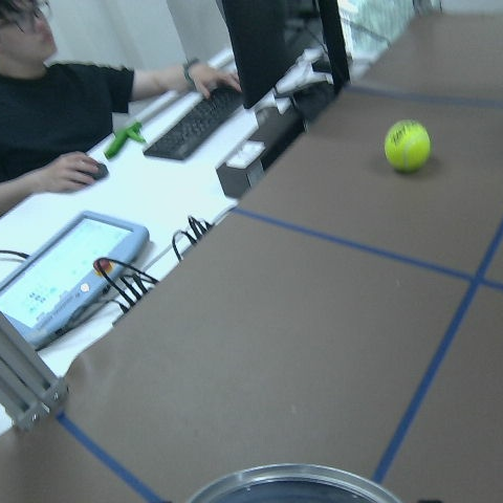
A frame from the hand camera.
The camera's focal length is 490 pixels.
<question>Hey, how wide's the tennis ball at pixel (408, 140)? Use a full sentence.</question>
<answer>Side to side, the width of the tennis ball at pixel (408, 140) is about 2.5 in.</answer>
